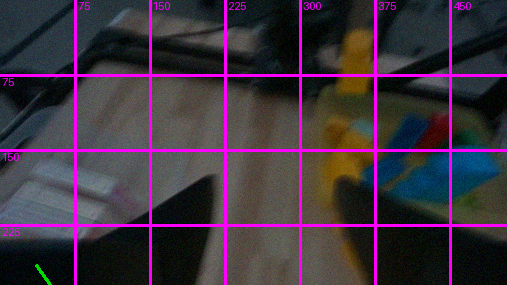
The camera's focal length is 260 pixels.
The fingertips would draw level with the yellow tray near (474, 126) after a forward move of 28.3 cm.
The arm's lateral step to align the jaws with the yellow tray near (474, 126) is 32.9 cm right.
